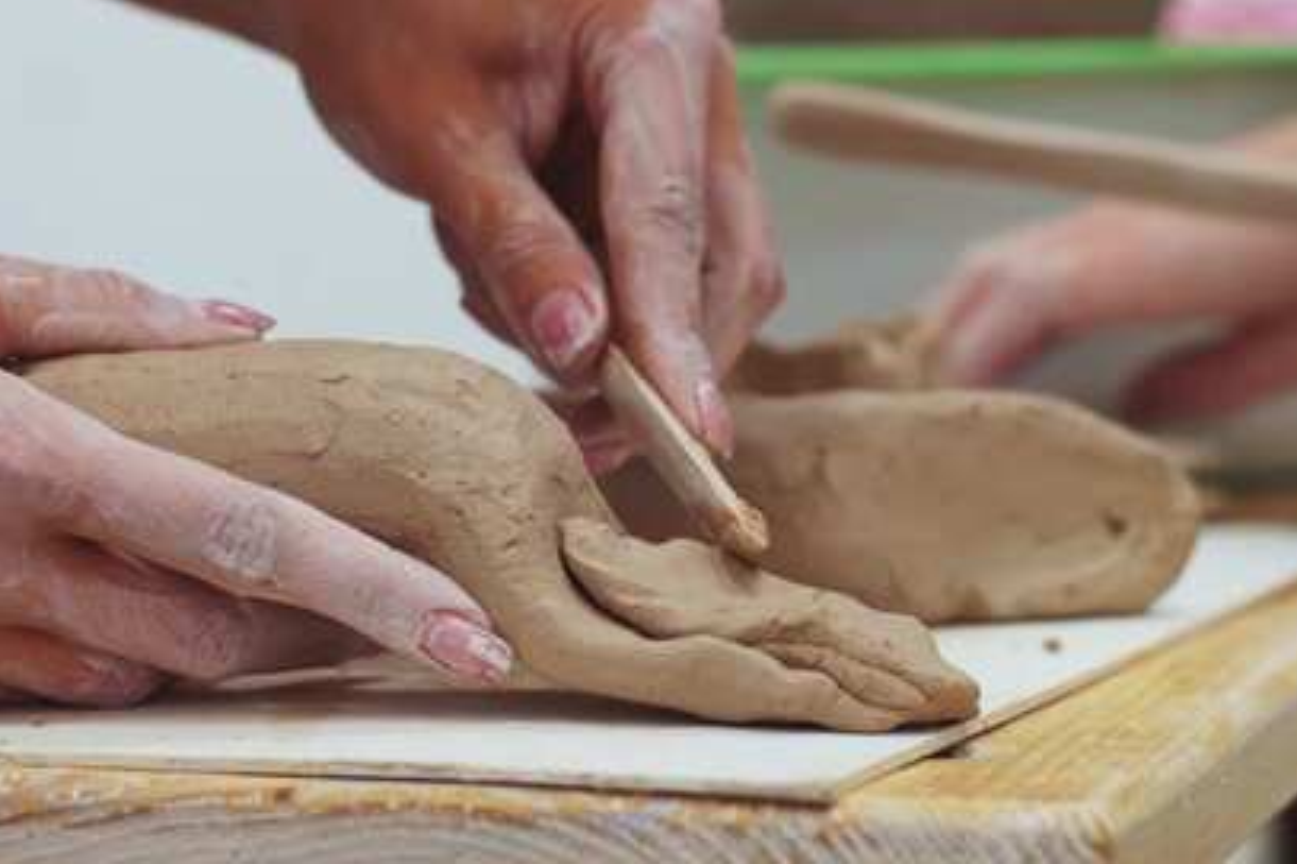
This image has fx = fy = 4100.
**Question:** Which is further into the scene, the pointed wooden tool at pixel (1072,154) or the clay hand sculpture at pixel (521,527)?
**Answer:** the pointed wooden tool

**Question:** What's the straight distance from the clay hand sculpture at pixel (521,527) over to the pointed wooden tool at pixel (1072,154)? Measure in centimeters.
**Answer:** 30.2cm

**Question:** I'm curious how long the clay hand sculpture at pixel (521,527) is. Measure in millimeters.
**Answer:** 145mm

